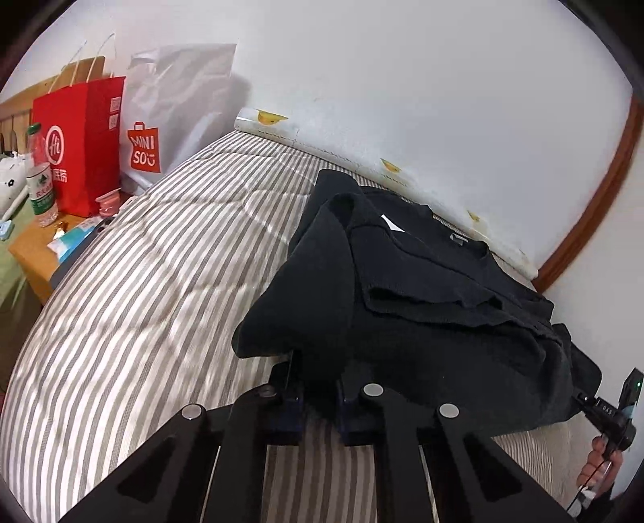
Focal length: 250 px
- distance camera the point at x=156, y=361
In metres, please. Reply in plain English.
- The point at x=156, y=361 is at a depth of 0.110 metres.
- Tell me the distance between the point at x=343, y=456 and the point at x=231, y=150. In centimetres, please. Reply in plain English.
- Between the point at x=343, y=456 and the point at x=231, y=150, the distance is 37.9 centimetres.
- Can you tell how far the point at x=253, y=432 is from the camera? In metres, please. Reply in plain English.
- From the lens, the point at x=253, y=432 is about 0.059 metres away.
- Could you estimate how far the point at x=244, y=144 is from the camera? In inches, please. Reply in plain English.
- In this image, the depth of the point at x=244, y=144 is roughly 13.6 inches.
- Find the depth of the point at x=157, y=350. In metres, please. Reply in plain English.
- The depth of the point at x=157, y=350 is 0.115 metres.
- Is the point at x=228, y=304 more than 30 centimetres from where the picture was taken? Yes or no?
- No.
